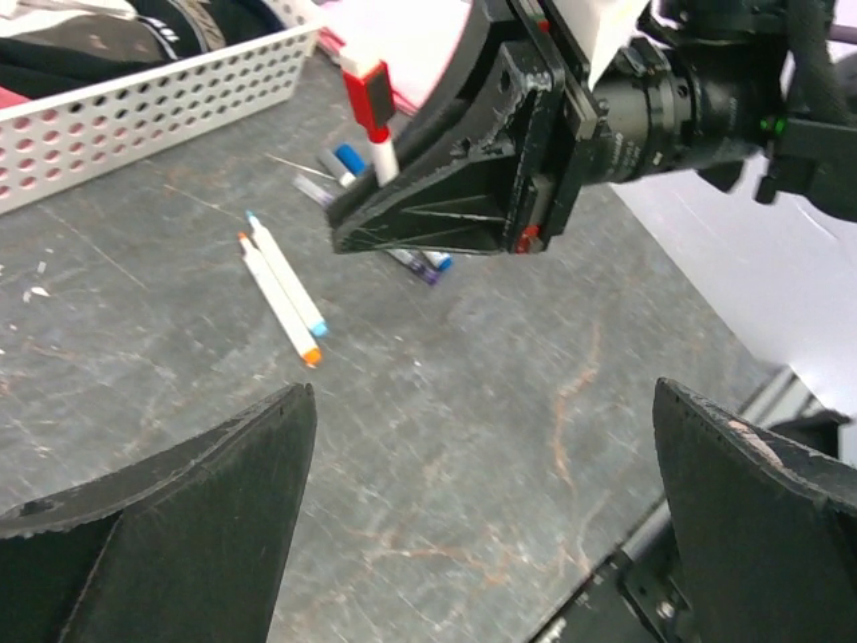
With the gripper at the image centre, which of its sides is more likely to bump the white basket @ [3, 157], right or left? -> left
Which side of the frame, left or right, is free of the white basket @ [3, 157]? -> right
